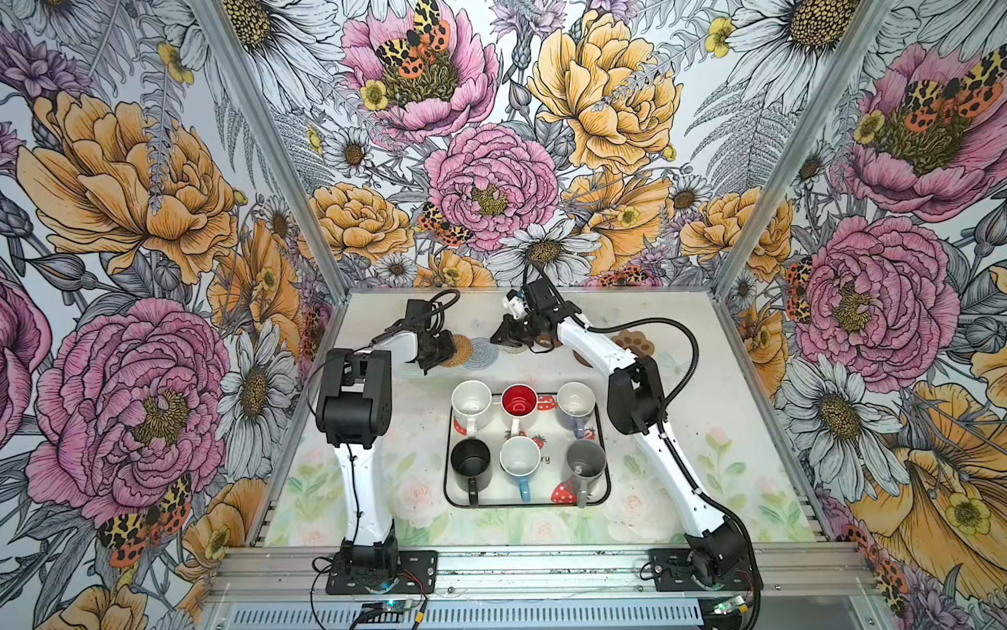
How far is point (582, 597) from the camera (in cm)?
73.4
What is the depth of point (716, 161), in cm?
98.3
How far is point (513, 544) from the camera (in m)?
0.788
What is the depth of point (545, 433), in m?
0.934
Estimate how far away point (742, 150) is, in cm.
96.1
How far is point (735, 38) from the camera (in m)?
0.789
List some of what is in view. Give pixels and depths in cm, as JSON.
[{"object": "strawberry print serving tray", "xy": [544, 463], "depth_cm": 89.2}, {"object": "red inside white mug", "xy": [519, 401], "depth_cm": 96.5}, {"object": "lavender mug", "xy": [575, 403], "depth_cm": 96.6}, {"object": "blue handled white mug", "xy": [520, 457], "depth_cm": 85.9}, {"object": "black mug", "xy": [470, 461], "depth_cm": 87.5}, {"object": "grey mug", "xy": [585, 461], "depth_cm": 86.0}]
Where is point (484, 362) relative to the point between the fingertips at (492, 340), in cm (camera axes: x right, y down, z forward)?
-2.2, 5.9, 1.2
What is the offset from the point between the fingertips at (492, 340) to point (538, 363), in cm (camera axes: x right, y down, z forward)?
12.3, 6.3, 1.6
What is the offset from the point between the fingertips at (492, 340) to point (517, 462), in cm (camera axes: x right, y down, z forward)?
6.7, 25.9, -18.9
